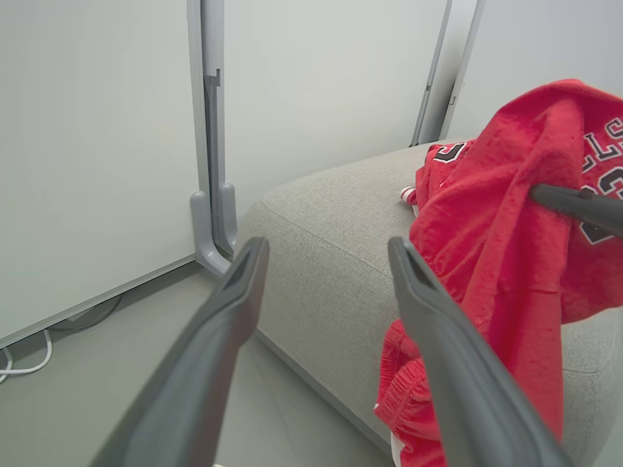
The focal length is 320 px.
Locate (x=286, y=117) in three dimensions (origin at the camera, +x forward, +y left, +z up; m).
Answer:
(0.860, 0.066, 0.314)

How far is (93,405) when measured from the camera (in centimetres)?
56.6

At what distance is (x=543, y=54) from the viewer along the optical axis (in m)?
1.007

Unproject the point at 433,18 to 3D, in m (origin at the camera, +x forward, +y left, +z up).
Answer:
(1.157, -0.472, 0.838)

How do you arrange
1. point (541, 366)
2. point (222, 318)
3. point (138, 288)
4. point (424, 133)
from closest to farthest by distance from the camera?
point (222, 318)
point (541, 366)
point (138, 288)
point (424, 133)

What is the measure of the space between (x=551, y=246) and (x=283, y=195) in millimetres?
421

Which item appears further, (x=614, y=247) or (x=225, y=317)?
(x=614, y=247)

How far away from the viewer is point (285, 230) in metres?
0.483

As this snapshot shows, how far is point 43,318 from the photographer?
2.009 ft

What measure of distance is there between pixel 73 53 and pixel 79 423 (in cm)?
58.7

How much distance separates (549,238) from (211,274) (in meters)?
0.832

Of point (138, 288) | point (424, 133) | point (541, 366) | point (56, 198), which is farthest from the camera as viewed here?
point (424, 133)

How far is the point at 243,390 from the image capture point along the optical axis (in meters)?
0.607

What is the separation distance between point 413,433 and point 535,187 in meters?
0.183

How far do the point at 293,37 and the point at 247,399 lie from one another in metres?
0.800

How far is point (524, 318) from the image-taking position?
0.567 feet

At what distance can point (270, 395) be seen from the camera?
0.602 meters

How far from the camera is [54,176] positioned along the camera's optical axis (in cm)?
53.5

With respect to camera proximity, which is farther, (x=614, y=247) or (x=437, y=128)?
(x=437, y=128)

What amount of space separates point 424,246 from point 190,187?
0.629 metres

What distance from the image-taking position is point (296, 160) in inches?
38.08

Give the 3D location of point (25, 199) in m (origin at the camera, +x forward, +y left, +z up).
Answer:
(0.519, 0.450, 0.054)
